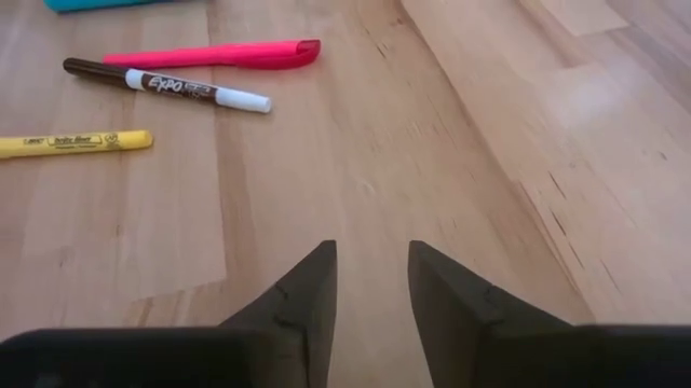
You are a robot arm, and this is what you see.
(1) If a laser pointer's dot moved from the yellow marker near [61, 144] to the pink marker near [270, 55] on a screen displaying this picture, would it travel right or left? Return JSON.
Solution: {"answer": "right"}
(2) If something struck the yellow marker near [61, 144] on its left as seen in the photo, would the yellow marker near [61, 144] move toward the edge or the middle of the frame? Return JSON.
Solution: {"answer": "the middle"}
